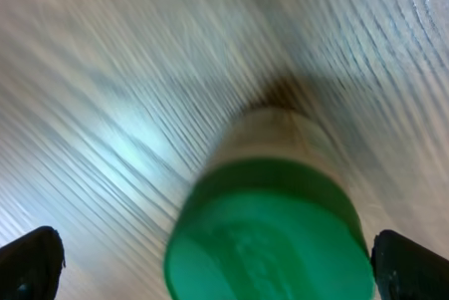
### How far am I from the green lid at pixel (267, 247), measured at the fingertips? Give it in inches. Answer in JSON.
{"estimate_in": 0.6}

